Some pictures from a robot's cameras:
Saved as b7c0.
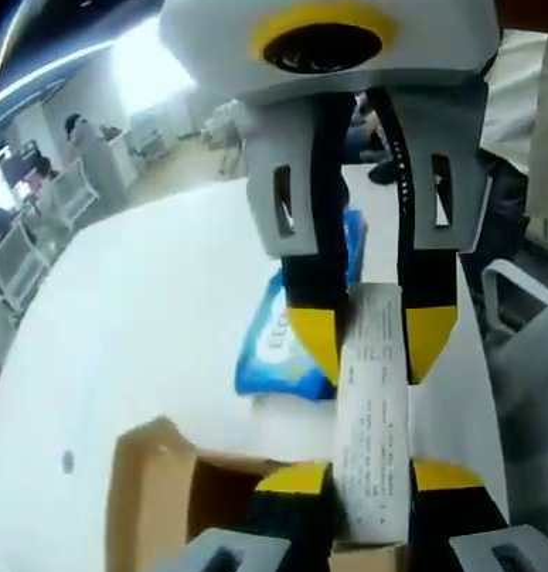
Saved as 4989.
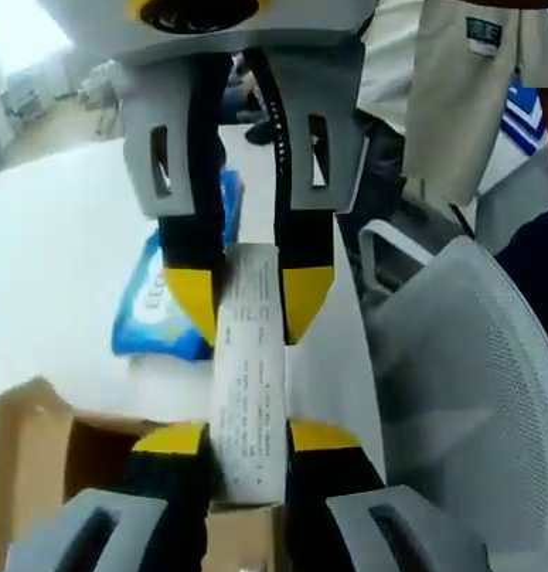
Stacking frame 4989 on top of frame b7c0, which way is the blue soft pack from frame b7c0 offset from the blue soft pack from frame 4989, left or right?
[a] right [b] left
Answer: a
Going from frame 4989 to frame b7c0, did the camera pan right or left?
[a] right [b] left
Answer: b
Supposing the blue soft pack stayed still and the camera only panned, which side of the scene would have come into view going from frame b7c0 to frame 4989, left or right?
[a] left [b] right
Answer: b
